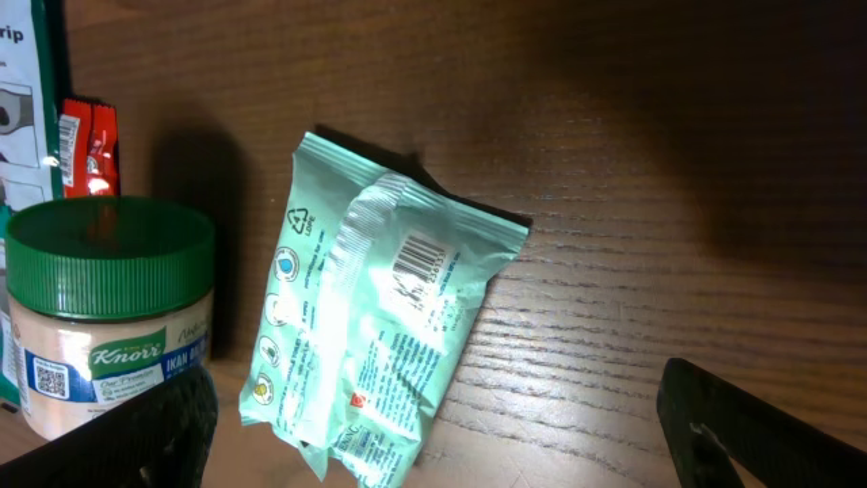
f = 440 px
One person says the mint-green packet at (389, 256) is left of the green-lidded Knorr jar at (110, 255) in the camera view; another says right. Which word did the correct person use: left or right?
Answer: right
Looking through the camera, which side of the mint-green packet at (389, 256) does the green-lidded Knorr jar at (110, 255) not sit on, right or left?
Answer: right
